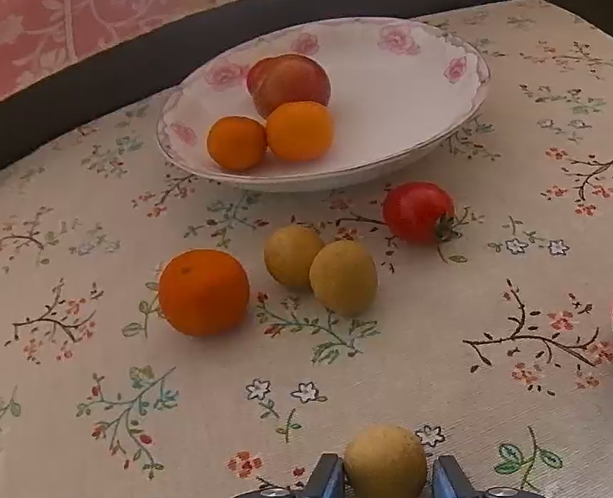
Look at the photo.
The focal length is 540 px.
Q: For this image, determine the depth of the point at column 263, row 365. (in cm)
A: Somewhere near 20.2 cm.
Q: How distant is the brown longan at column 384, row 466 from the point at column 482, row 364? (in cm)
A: About 6.5 cm, straight-line.
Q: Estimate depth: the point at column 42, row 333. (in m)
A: It's 0.239 m away.
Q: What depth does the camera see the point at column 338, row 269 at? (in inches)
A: The point at column 338, row 269 sits about 7.8 in away.
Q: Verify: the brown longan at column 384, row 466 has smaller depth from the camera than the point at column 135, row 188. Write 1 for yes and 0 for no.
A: 1
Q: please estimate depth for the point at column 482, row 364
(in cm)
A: I'd estimate 18.3 cm.
